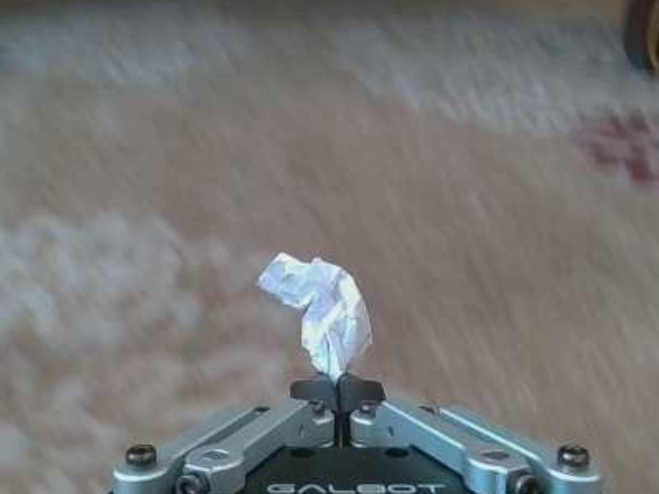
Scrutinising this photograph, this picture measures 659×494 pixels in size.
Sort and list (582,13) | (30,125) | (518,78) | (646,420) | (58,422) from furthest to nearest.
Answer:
1. (582,13)
2. (518,78)
3. (30,125)
4. (646,420)
5. (58,422)

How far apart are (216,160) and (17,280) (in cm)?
21.9

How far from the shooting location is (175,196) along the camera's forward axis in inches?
20.97

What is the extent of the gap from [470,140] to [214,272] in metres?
0.339

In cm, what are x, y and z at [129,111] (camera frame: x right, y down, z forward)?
(-20.8, -14.1, 65.9)

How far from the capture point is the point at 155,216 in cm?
50.4

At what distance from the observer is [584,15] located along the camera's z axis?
113.6 centimetres

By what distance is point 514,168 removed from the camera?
62.6 cm

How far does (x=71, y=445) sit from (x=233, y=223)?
0.226 metres

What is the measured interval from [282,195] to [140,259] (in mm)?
141

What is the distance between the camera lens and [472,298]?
0.458 meters

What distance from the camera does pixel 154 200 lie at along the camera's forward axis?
0.525m

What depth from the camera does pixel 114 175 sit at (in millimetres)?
552

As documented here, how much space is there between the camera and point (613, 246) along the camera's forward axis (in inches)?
20.87

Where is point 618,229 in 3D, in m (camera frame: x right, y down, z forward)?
(0.244, -0.015, 0.553)

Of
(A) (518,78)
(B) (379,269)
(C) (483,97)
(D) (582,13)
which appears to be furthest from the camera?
(D) (582,13)

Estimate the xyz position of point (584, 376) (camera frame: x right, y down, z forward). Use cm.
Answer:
(15.7, 8.0, 40.4)

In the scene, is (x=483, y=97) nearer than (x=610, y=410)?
No

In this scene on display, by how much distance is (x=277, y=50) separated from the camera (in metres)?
0.852

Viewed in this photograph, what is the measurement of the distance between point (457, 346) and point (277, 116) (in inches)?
14.09

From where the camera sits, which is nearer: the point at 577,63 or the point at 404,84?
the point at 404,84

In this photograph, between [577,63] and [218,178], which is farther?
[577,63]

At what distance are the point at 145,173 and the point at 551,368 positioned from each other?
0.363 m
